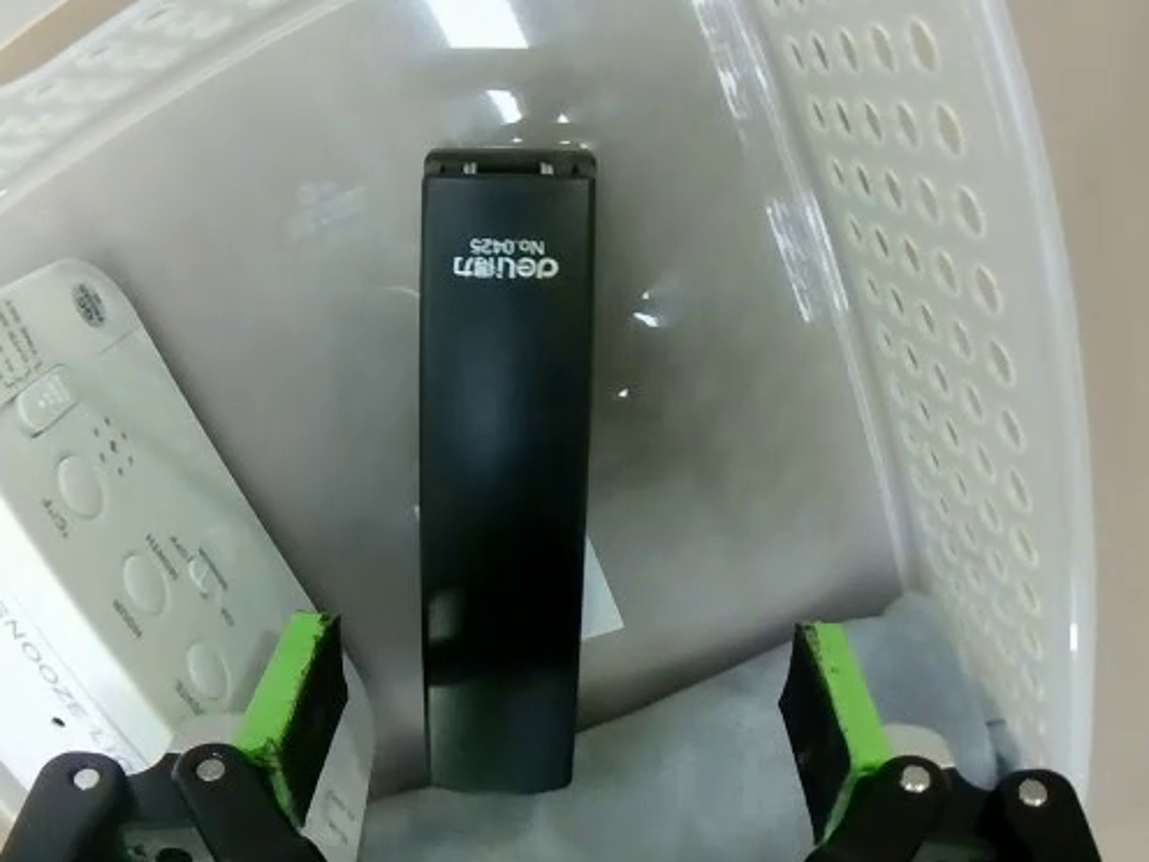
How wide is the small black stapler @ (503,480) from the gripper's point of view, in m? It's about 0.029 metres across.
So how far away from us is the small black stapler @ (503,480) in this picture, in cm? Somewhere near 14.3 centimetres.
